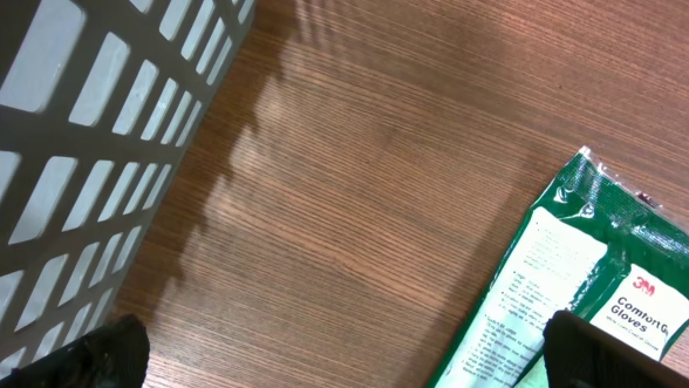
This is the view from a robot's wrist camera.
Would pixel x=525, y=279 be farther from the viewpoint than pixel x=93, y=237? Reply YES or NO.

YES

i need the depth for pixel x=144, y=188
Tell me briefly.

It's about 20.5 cm away.

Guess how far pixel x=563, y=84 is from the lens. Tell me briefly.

The camera is 25.5 cm from pixel x=563, y=84.

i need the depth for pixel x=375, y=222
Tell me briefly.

Looks like 25.3 cm.

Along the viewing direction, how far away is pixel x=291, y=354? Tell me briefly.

Estimated at 25.2 cm.

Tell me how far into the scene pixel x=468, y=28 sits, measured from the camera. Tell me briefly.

I'd say 25.4 cm.

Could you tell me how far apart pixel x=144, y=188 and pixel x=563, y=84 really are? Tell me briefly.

My estimate is 27.0 cm.

